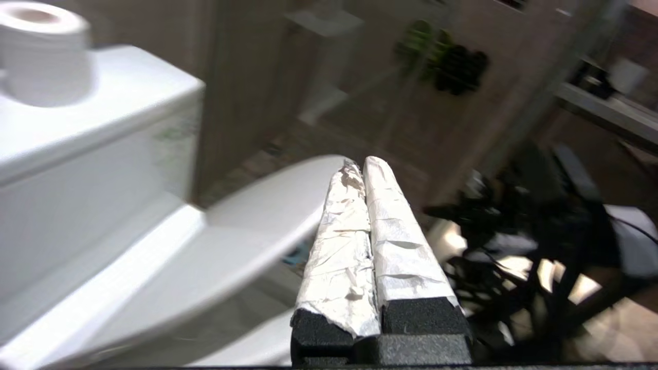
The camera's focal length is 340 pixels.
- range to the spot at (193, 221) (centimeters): 73
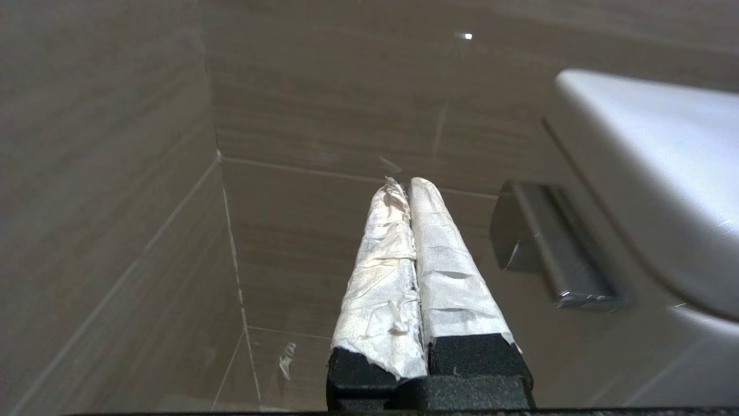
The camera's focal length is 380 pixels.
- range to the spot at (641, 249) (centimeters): 16
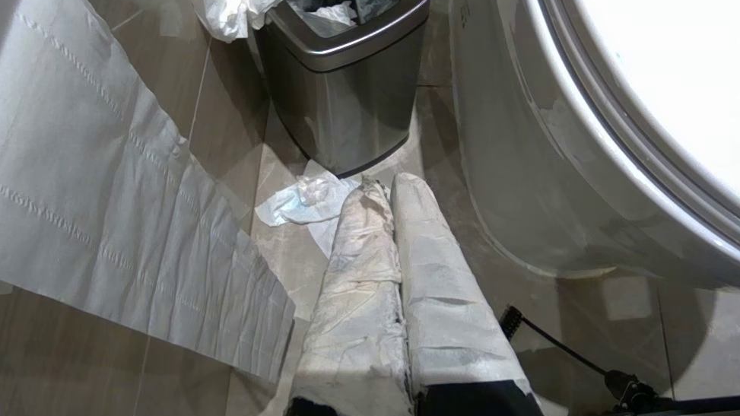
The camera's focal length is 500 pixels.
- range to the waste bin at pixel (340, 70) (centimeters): 61
